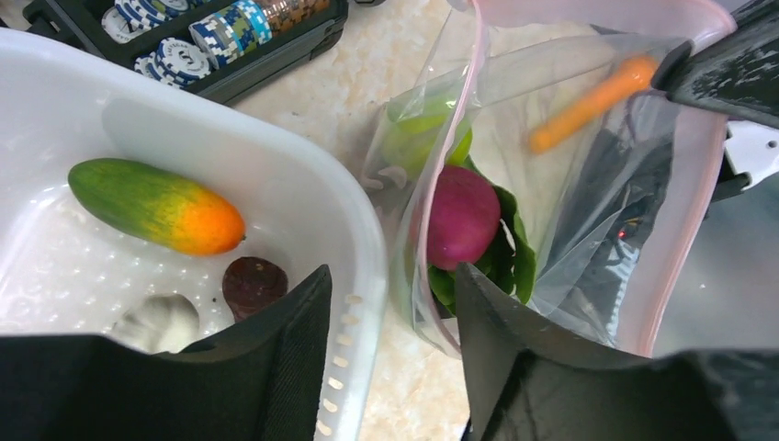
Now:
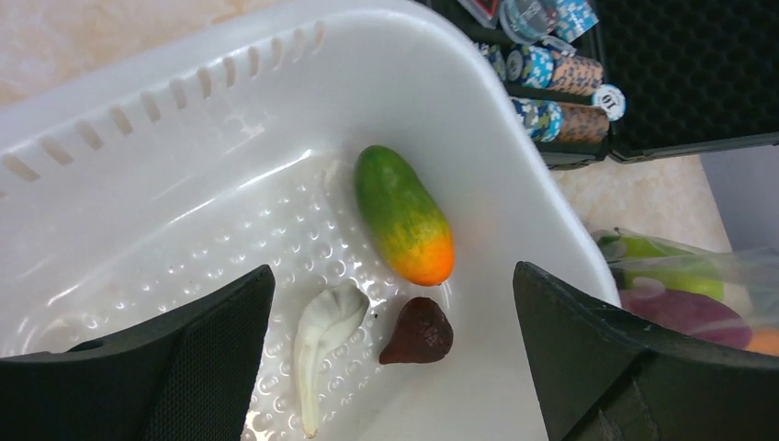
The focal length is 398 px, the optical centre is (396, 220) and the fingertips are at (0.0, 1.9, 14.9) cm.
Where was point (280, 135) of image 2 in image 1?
out of view
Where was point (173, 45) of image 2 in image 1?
out of view
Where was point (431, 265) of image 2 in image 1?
[204, 234]
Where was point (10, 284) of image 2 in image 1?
out of view
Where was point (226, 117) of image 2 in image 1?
out of view
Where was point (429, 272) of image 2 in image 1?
[209, 240]
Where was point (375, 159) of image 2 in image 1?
[76, 180]
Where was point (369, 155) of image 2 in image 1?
[71, 179]
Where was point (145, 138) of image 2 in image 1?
out of view
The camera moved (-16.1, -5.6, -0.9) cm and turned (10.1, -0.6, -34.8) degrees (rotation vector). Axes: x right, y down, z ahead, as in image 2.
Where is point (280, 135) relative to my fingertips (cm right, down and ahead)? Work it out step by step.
In image 1: out of view, so can't triangulate
Estimated depth ~ 30.9 cm
Right of the camera = (x - centre x) * depth / focal length = (280 - 396) * 30.9 / 398 = -9.0 cm
Down from the camera = (y - centre y) * depth / focal length = (135 - 220) * 30.9 / 398 = -6.6 cm
Offset = (right, down, depth) - fingertips = (-9.0, -6.6, 30.9) - (0.0, 1.9, 14.9) = (-9.0, -8.5, 16.0) cm
Between the fingers? no
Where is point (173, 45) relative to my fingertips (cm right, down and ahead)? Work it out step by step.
In image 1: out of view, so can't triangulate
Estimated depth ~ 16.4 cm
Right of the camera = (x - centre x) * depth / focal length = (173 - 396) * 16.4 / 398 = -9.2 cm
Down from the camera = (y - centre y) * depth / focal length = (45 - 220) * 16.4 / 398 = -7.2 cm
Offset = (right, down, depth) - fingertips = (-9.2, -7.2, 16.4) - (0.0, 1.9, 14.9) = (-9.2, -9.1, 1.5) cm
Between the fingers? no
